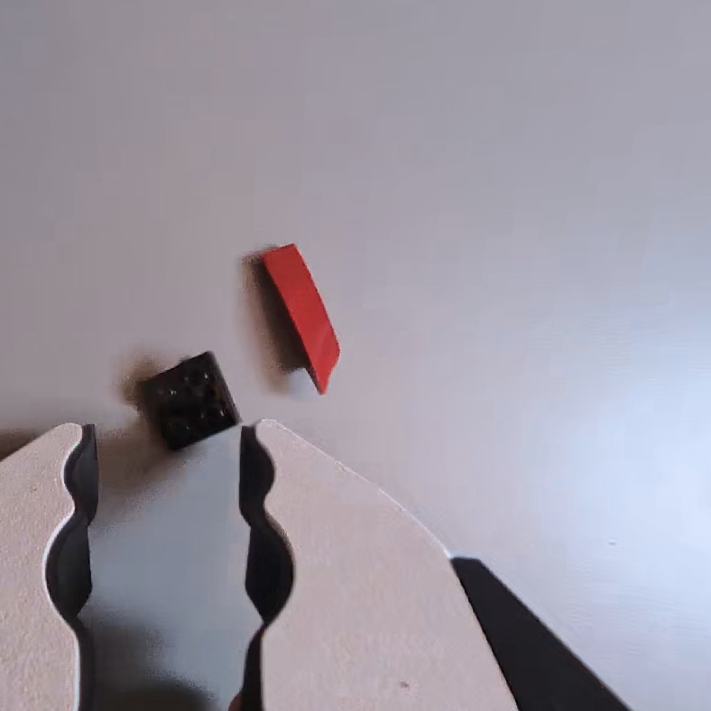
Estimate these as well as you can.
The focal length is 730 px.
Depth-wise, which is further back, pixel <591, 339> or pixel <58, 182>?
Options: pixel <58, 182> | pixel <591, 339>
pixel <591, 339>
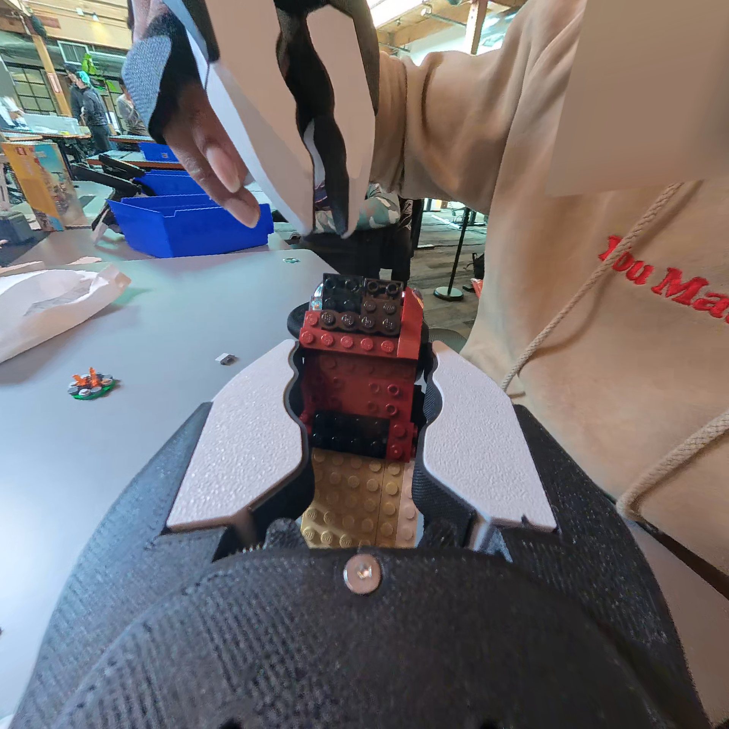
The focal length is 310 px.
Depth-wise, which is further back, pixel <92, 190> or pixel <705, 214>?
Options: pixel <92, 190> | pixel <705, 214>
pixel <92, 190>
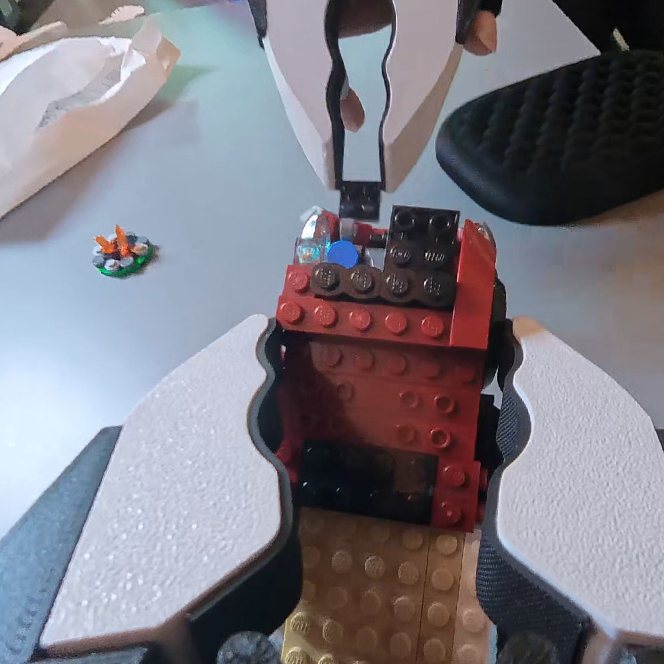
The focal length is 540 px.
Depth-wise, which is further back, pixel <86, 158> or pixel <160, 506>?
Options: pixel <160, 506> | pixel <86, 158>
pixel <86, 158>
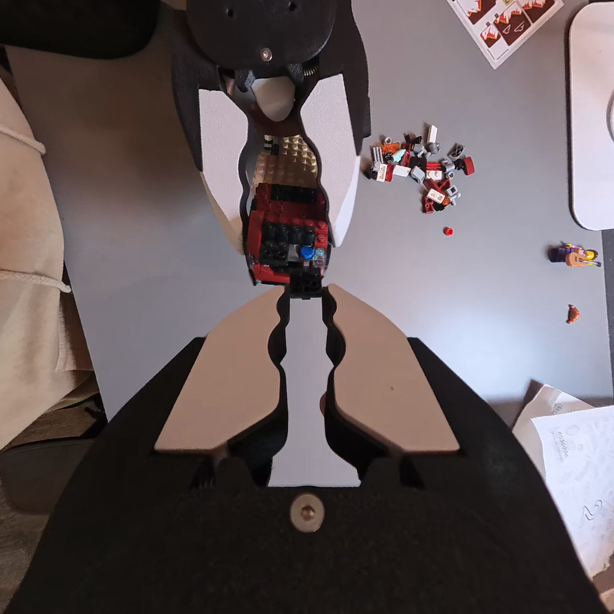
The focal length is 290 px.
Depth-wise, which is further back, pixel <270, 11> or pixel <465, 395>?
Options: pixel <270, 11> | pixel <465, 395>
pixel <270, 11>
